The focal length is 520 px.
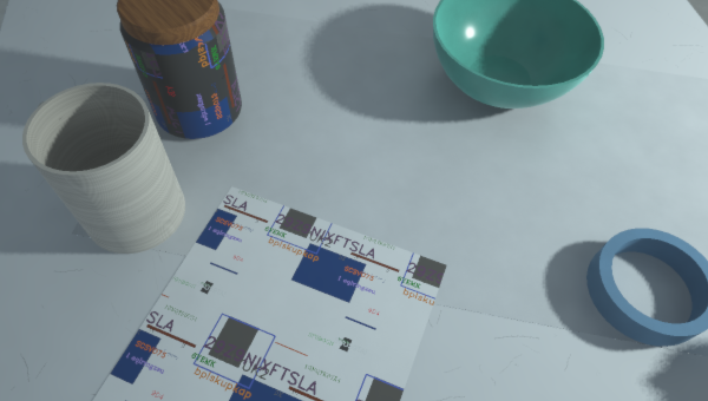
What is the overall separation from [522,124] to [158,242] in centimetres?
37.5

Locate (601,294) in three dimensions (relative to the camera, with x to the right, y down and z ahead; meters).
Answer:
(0.199, 0.076, 0.419)

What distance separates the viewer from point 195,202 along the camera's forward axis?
18.49 inches

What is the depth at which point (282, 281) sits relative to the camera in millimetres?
429

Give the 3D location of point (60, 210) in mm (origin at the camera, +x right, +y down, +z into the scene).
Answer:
(-267, 9, 458)

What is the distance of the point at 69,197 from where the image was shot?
0.370 metres

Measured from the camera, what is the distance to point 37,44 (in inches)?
22.85

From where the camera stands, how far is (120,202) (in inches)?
14.96

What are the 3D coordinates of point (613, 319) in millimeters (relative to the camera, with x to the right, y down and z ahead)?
(207, 96, 416)

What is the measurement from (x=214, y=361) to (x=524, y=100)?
1.187 ft

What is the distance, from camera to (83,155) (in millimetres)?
432

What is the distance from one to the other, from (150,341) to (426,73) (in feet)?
1.287

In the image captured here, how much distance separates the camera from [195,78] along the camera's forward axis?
446 millimetres

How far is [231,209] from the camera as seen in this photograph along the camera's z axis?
46.7 cm

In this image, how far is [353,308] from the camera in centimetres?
41.8
